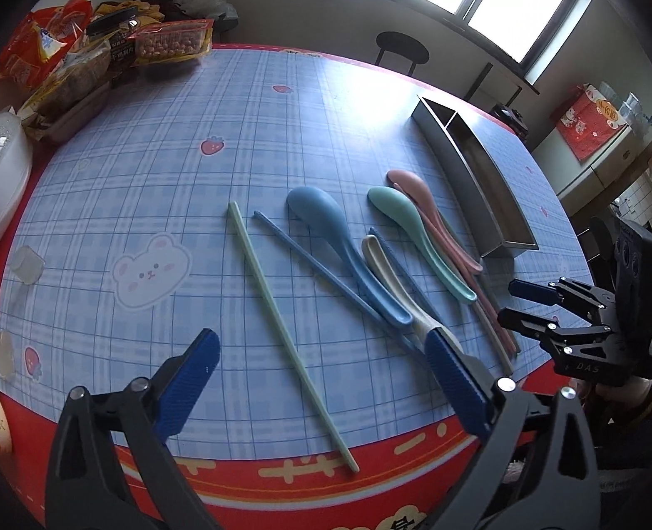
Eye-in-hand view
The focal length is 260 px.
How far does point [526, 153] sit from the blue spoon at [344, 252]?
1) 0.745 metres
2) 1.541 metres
1)
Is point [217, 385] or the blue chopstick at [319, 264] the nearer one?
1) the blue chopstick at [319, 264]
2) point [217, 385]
2)
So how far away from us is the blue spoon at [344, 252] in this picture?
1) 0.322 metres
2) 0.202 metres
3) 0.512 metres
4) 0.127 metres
2)
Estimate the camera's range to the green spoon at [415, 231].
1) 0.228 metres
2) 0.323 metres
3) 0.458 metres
1)
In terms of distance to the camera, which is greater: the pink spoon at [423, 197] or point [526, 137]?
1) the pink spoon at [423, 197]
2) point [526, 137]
2)
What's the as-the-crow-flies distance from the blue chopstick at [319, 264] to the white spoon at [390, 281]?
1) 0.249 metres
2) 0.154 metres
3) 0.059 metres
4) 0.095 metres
3)
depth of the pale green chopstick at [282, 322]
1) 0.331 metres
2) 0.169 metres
2)
